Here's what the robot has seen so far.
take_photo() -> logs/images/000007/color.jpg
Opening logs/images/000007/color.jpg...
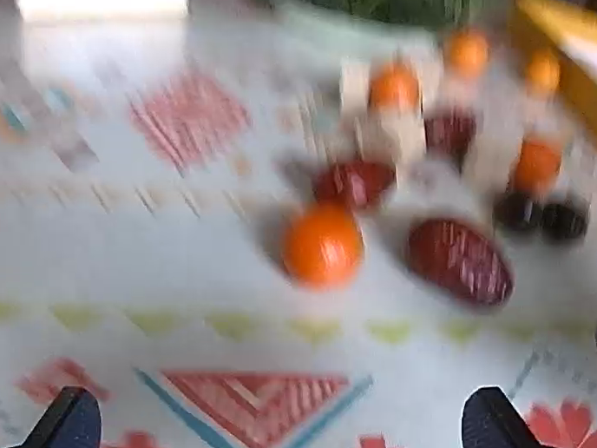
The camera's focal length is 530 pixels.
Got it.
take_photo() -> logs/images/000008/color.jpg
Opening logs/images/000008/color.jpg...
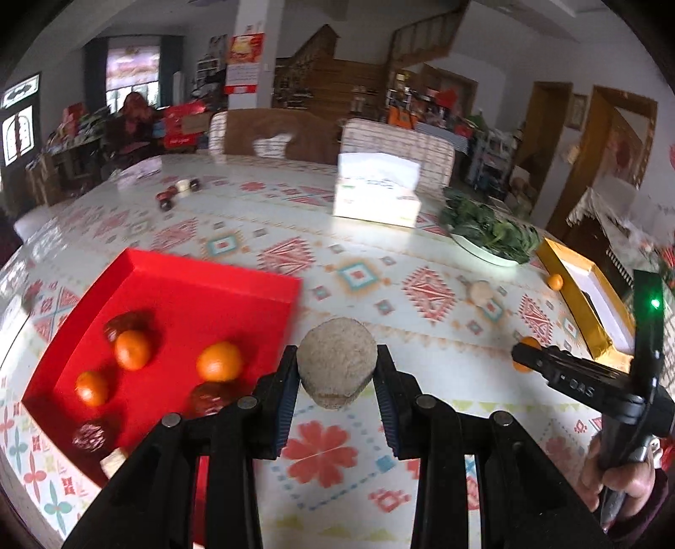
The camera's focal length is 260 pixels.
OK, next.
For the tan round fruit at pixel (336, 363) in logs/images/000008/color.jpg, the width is 3.8 cm.
